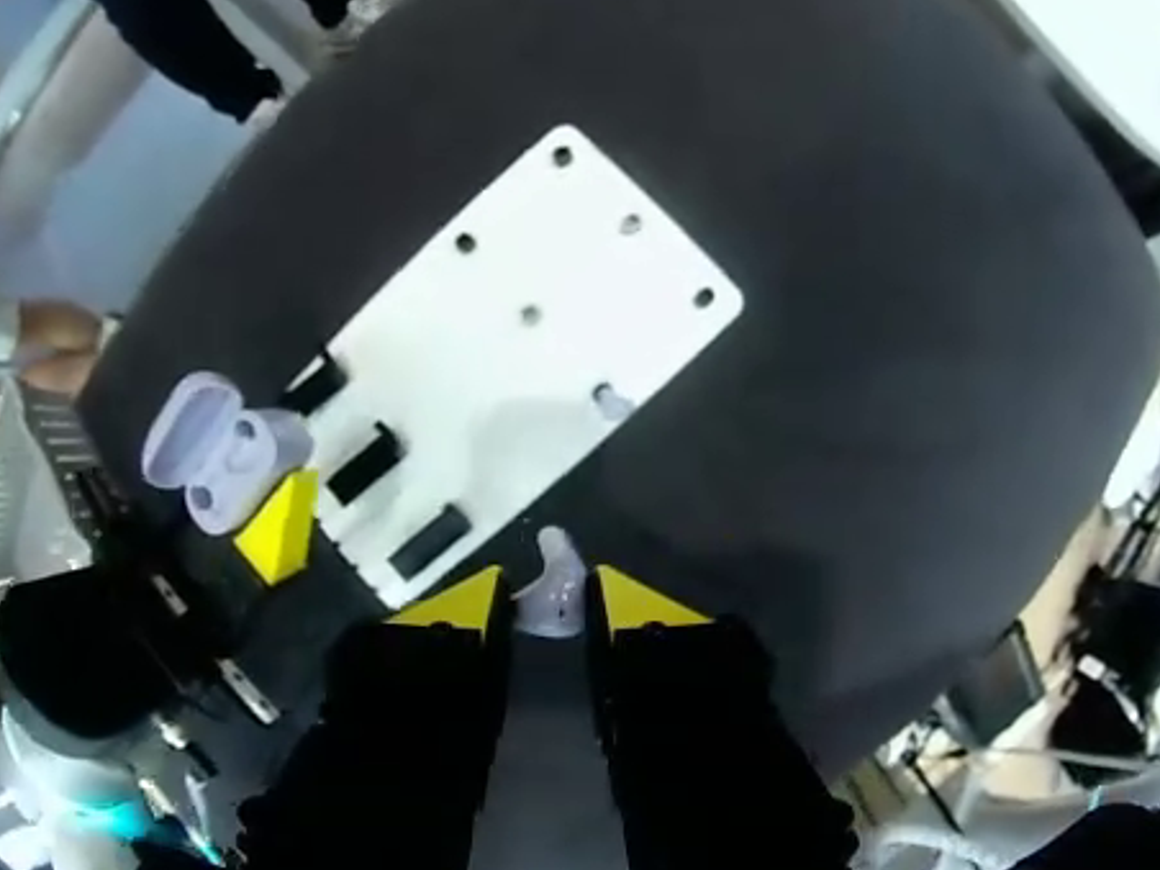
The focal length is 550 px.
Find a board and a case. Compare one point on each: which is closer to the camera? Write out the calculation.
Board: at (532, 347), depth ≈ 31.2 cm
Case: at (209, 442), depth ≈ 14.9 cm
Depths: 14.9 < 31.2
Answer: case
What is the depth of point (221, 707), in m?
0.329
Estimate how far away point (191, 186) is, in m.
1.111
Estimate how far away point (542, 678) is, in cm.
30.9
